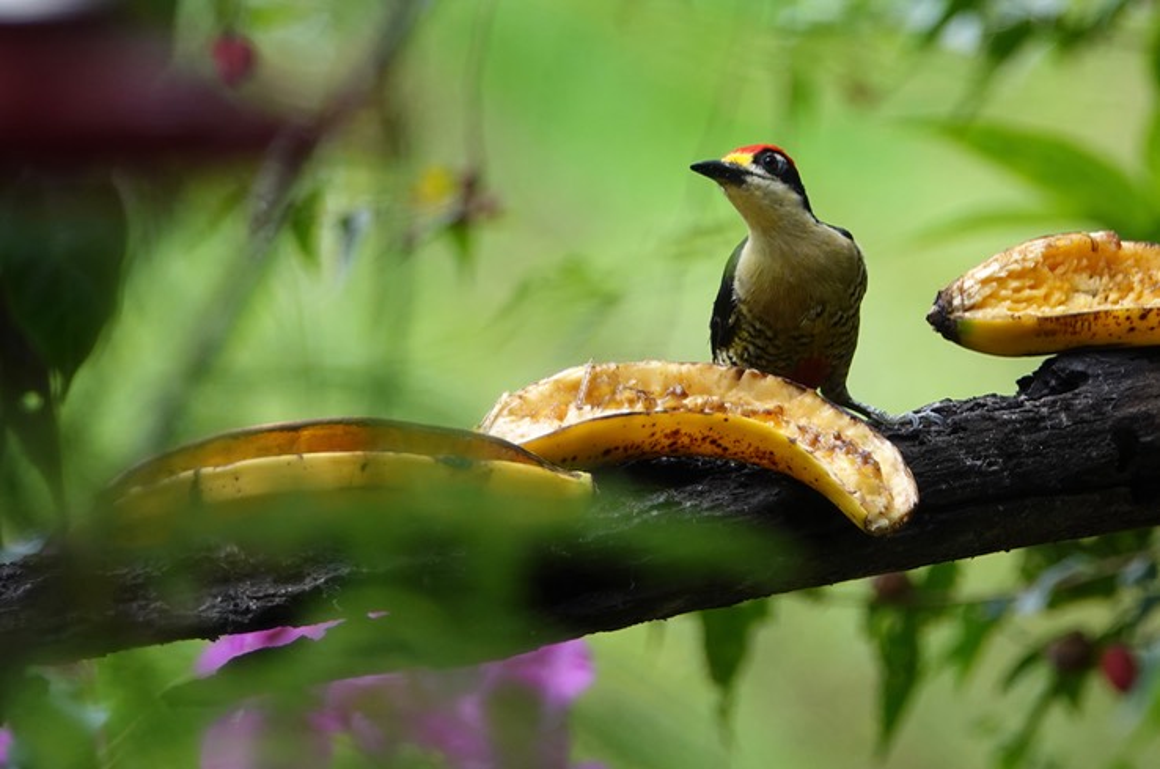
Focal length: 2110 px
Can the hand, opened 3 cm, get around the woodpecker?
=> No
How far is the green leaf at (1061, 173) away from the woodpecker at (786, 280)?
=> 26.6 cm
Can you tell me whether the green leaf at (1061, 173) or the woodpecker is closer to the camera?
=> The woodpecker
